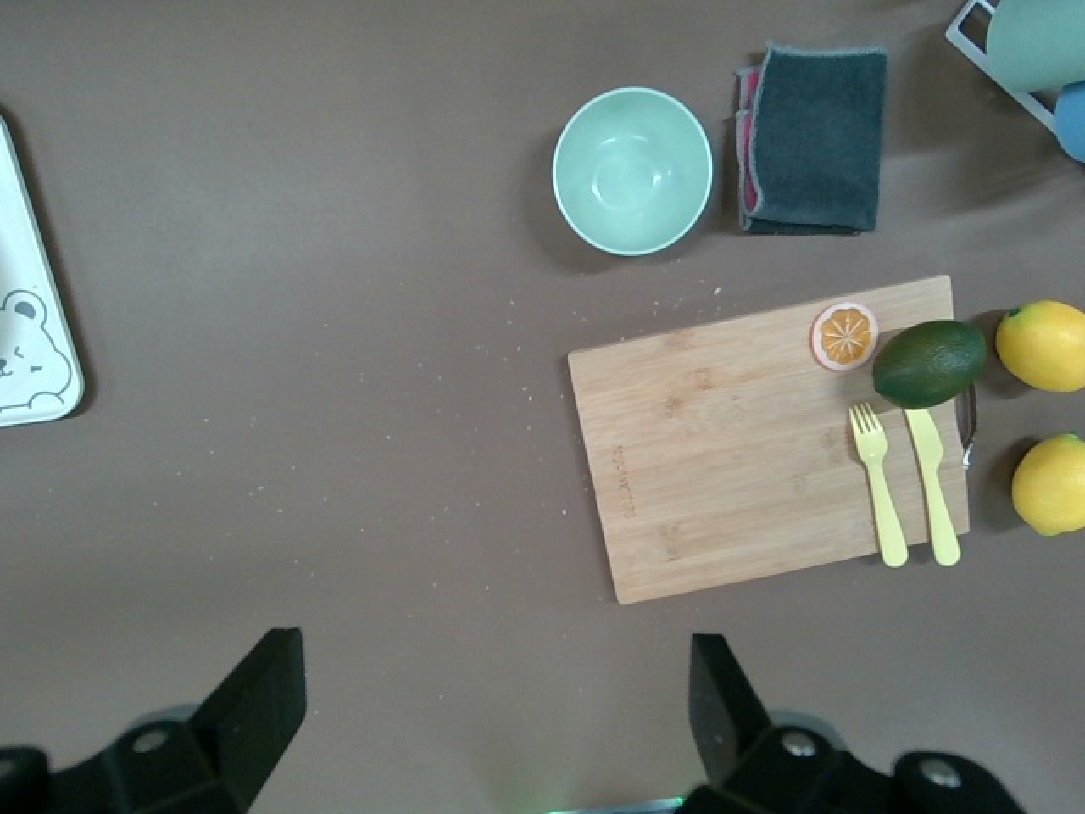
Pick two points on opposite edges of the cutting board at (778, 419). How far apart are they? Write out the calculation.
Real span ≈ 23.7 cm
Edge pixels: (757, 314), (809, 565)
Span in the image = √((809 - 757)² + (565 - 314)²) = 256 px
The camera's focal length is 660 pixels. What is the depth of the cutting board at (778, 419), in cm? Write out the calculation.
Distance from the camera = focal length × real span / span in the image = 660 × 23.7 / 256 = 61.1 cm
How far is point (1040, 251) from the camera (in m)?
0.560
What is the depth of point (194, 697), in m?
0.638
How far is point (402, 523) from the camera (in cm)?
60.5
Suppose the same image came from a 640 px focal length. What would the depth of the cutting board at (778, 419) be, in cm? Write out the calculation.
Distance from the camera = focal length × real span / span in the image = 640 × 23.7 / 256 = 59.2 cm
